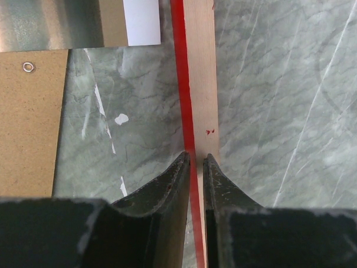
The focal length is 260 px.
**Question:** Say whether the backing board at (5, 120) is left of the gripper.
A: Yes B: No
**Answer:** A

